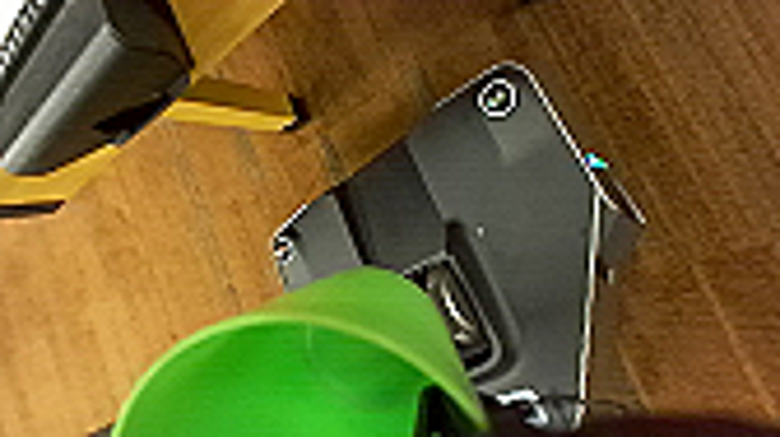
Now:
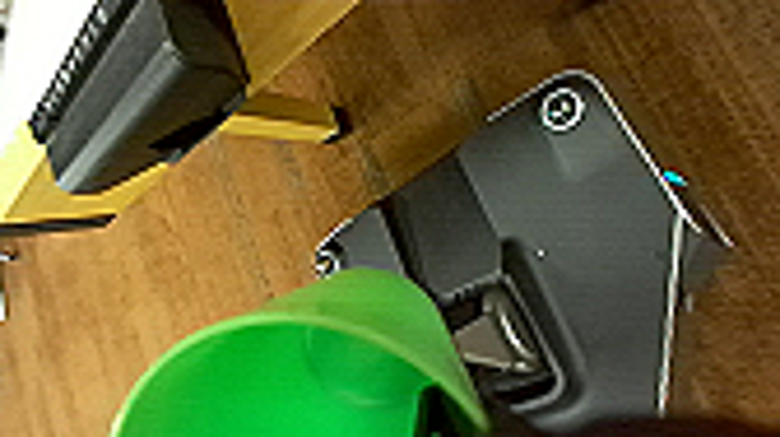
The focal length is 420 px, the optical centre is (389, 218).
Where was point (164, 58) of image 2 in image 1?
[104, 39]
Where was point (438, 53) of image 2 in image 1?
[392, 44]
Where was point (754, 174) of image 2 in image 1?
[671, 160]
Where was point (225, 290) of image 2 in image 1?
[184, 282]
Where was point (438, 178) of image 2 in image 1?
[390, 165]
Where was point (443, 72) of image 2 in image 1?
[397, 63]
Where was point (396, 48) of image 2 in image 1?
[352, 39]
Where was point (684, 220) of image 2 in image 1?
[601, 198]
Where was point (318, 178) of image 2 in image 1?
[276, 168]
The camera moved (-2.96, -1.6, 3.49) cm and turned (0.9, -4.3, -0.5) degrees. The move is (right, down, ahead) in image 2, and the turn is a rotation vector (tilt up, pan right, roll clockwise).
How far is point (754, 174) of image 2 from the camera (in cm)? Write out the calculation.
Match in image 1: (671, 160)
Lens distortion: small
Without the rotation = (671, 160) rotated by (-0.9, 4.3, 0.5) degrees = (719, 166)
Shift in x = 719 - 754 = -35 px
Pixels from centre = 719 - 389 = 330 px
Depth = (focal length × move right - pixels from centre × move ahead) / shift = (420 × (-2.96) - 330 × 3.49) / (-35) = (-1243.2 - 1151.7) / (-35) = -2394.9 / (-35) = 68.4 cm
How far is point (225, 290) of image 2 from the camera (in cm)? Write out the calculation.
Match in image 1: (184, 282)
Lens distortion: small
Without the rotation = (184, 282) rotated by (-0.9, 4.3, 0.5) degrees = (221, 285)
Shift in y = 285 - 290 = -5 px, too small to triangulate
Depth by eye ≈ 163.2 cm
